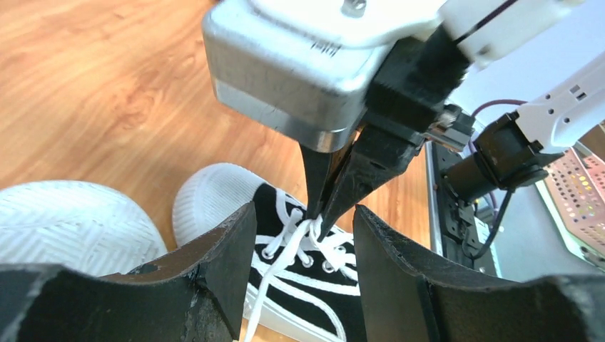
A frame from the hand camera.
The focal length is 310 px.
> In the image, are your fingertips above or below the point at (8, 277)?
above
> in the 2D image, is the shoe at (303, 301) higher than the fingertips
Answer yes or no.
no
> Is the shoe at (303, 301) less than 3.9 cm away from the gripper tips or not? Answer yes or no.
no
